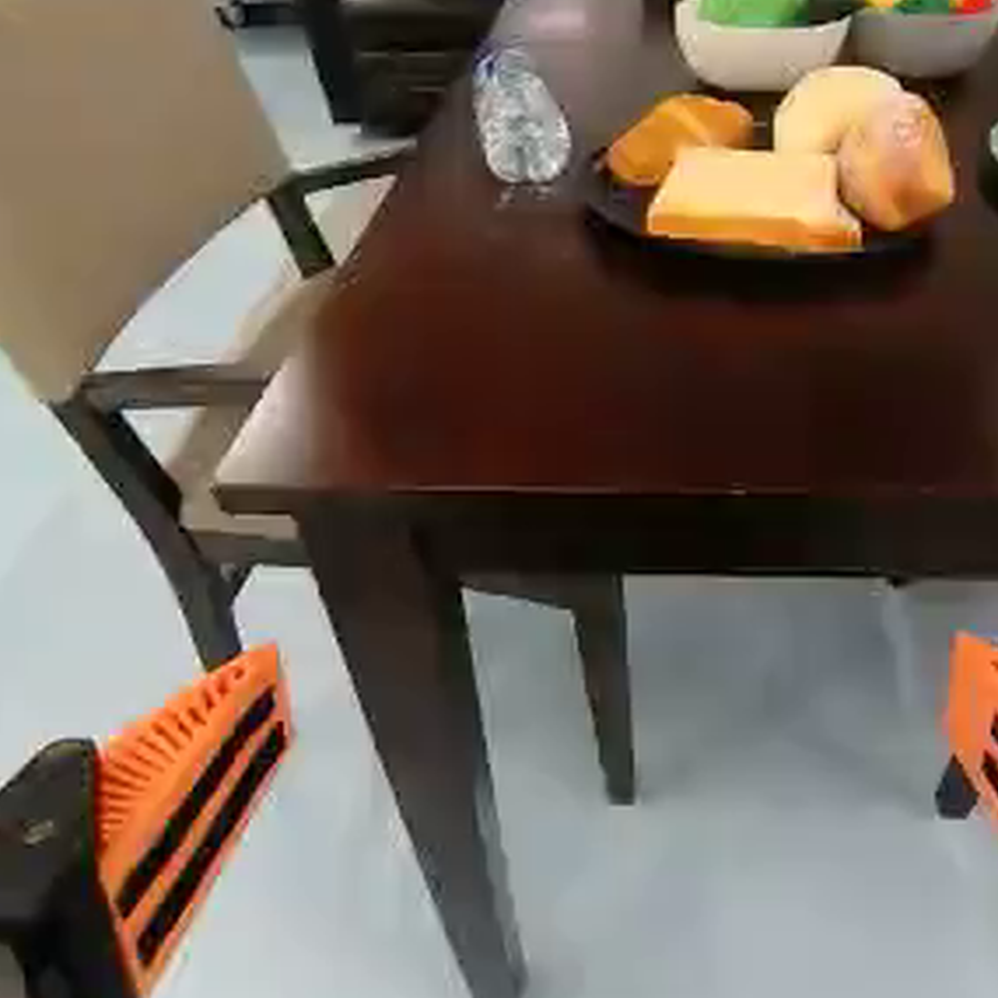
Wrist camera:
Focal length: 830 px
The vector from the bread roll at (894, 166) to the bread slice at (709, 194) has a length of 11.5 cm.
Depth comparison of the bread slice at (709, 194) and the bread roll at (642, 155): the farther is the bread roll.
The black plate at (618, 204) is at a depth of 56.7 cm.
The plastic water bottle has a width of 6.3 cm.
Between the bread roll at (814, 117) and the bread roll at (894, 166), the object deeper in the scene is the bread roll at (814, 117).
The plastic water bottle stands 5.6 cm high.
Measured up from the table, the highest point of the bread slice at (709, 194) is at 3.6 cm.
